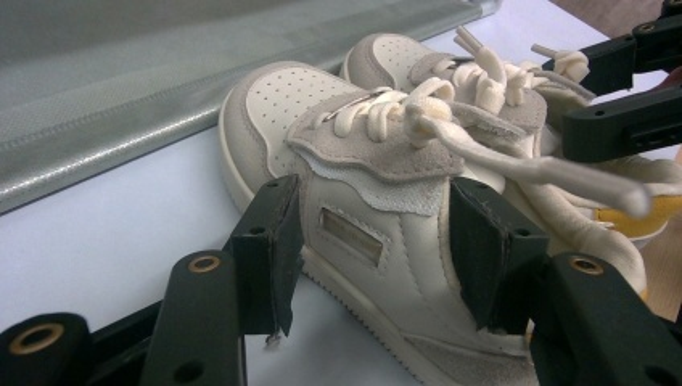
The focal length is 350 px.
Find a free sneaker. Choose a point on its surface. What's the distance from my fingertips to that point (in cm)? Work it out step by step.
Where the fingertips would meet: pixel (370, 216), depth: about 11.4 cm
Free sneaker: pixel (375, 145), depth: about 10.6 cm
Ahead = object depth - fingertip depth = 10.6 - 11.4 = -0.8 cm
Right of the fingertips: about 0.1 cm
Down from the fingertips: about -2.2 cm
Straight-line distance = sqrt(ahead^2 + right^2 + down^2) = sqrt((-0.8)^2 + 0.1^2 + (-2.2)^2) = 2.3 cm
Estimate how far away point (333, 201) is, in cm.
11.2
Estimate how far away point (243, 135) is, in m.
0.135
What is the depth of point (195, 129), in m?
0.164
